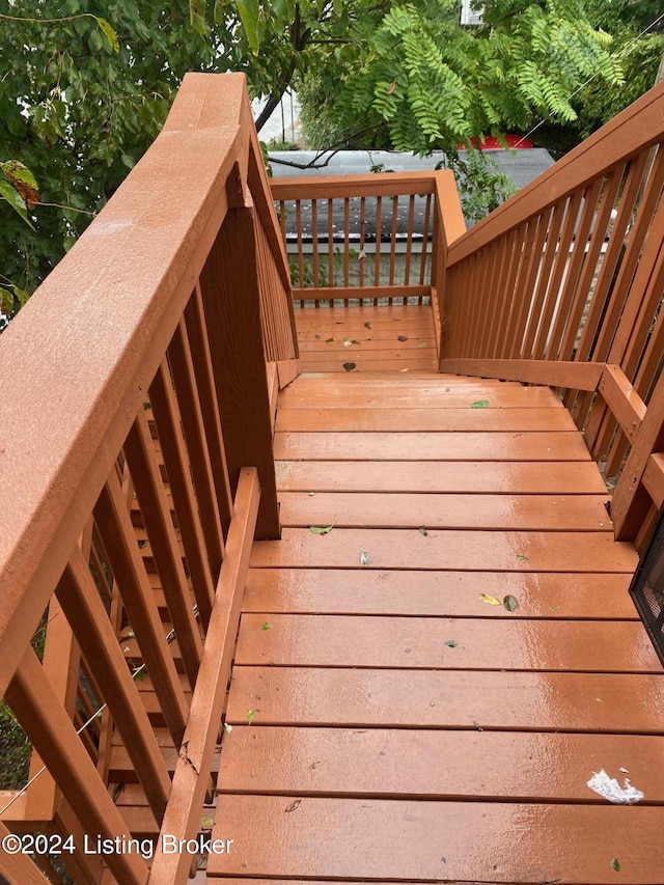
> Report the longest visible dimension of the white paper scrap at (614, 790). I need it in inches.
4.0 in
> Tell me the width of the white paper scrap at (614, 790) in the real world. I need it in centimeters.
5.4 cm
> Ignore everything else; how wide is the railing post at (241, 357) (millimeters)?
100 mm
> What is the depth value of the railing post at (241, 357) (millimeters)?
1547 mm
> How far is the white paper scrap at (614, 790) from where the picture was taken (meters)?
1.428 m
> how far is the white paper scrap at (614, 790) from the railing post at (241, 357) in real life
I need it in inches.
42.9 in
